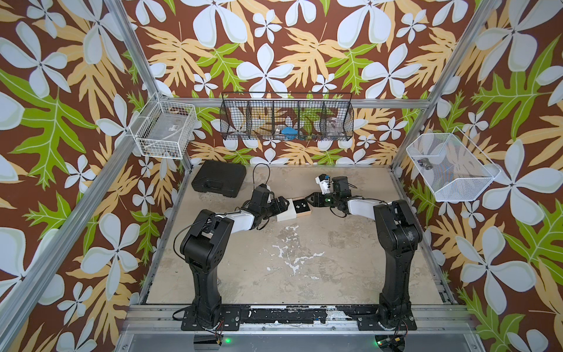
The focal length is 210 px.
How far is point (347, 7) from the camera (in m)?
0.705
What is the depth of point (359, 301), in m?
0.798
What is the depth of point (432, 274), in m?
0.878
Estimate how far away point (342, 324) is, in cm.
75.1
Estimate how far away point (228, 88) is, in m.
0.909
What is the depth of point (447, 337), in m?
0.753
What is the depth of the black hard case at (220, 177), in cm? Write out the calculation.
Physical span ~ 24.9 cm
Edges: (197, 173), (244, 181)
Apparent span = sqrt((244 - 197)**2 + (181 - 173)**2) = 48 px
Distance from the camera = focal length * physical span / apparent span = 210 * 24.9 / 48 = 108.9 cm
